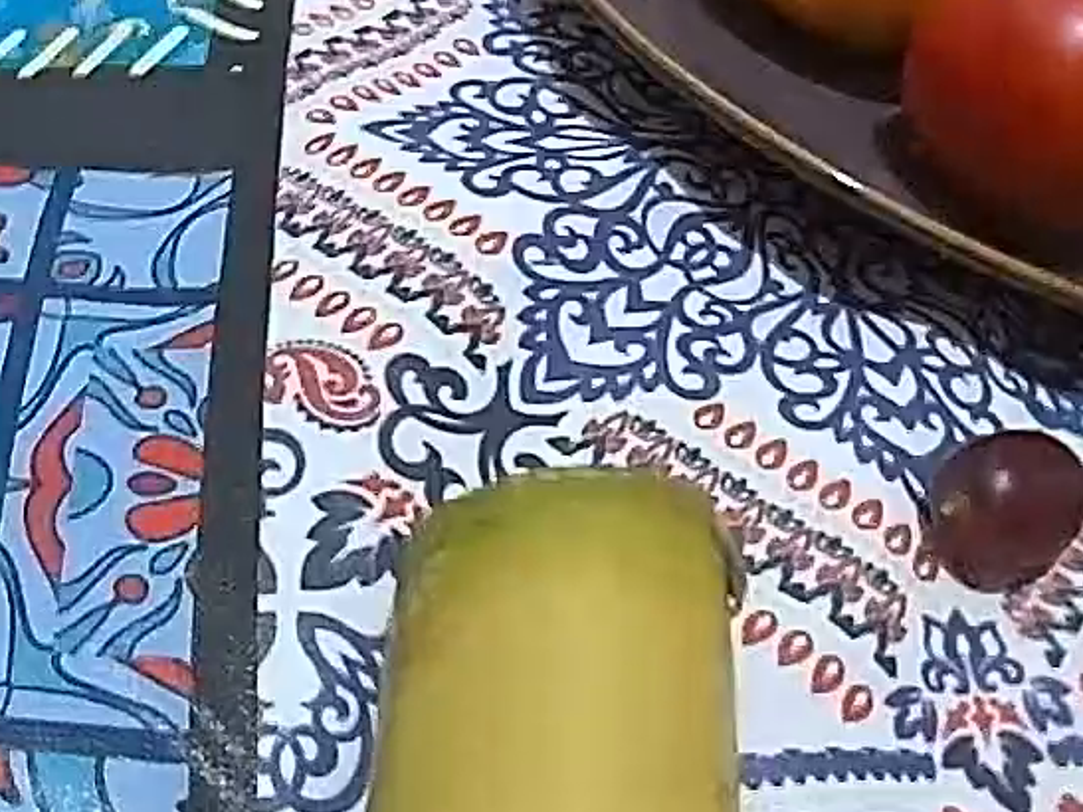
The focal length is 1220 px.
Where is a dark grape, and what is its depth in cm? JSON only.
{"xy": [1008, 498], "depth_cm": 15.1}
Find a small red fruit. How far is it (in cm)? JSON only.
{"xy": [1030, 68], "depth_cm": 17.0}
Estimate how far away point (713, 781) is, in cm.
10.8
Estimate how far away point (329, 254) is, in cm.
17.0
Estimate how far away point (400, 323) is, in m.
0.165
